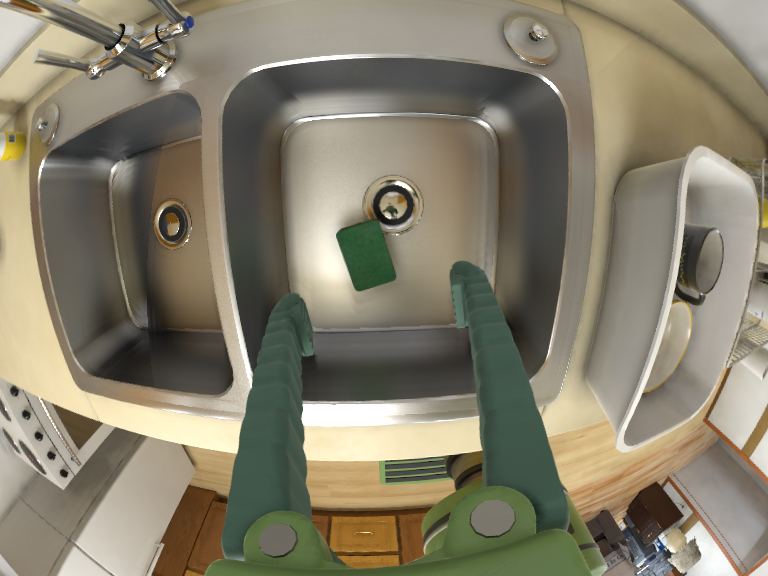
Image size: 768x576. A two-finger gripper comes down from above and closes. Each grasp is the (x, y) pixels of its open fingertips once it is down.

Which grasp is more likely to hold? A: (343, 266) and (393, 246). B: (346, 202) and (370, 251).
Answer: A

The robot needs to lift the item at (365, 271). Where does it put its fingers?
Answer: [[339, 261], [394, 244]]

